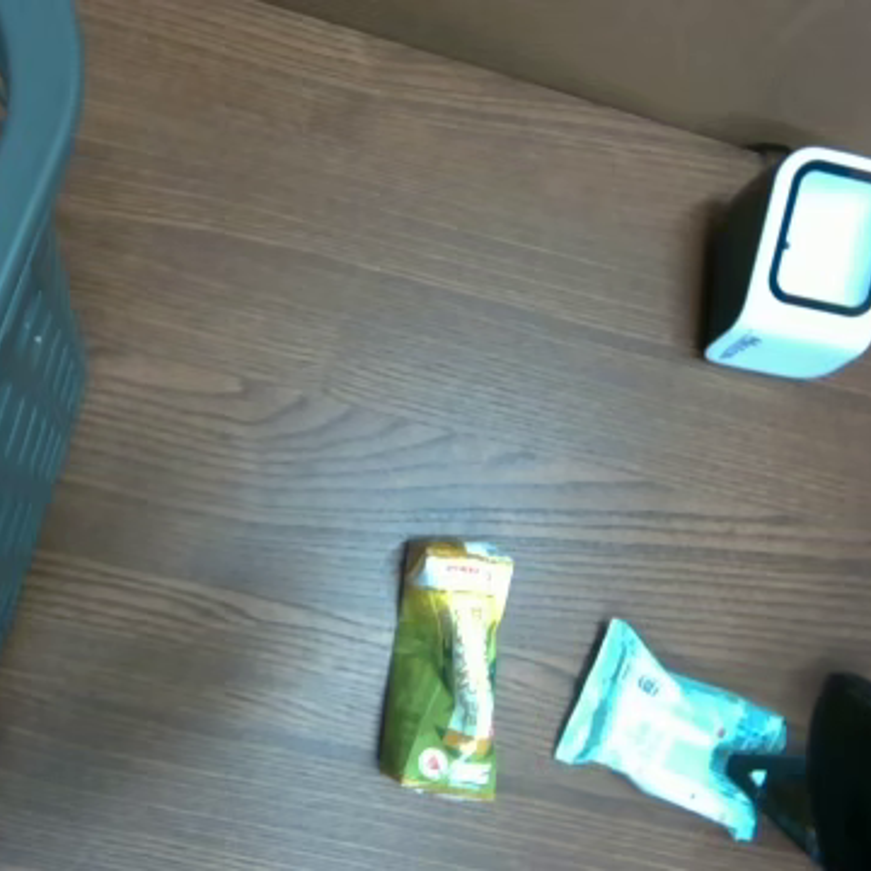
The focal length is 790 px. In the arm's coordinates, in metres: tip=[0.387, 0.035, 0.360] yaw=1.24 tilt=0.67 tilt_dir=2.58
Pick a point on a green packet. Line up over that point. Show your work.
Green packet: at (656, 727)
Spot straight below the gripper: (263, 619)
Gap right in the image ~ 0.230 m
Gap up in the image ~ -0.060 m
Image right, in the arm's axes = (cos(yaw), sin(yaw)) = (cos(1.24), sin(1.24)) = (0.325, 0.946)
Image up, in the arm's axes = (-sin(yaw), cos(yaw)) = (-0.946, 0.325)
Move = gap right * image right + gap up * image up = 0.230 * (0.325, 0.946) + (-0.060) * (-0.946, 0.325) = (0.132, 0.198) m
Target = tip + move = (0.387, 0.035) + (0.132, 0.198) = (0.519, 0.233) m
Distance to move = sqrt(0.132**2 + 0.198**2) = 0.238 m
Lined up to begin with (within 0.02 m)? 0.238 >= 0.02, so no
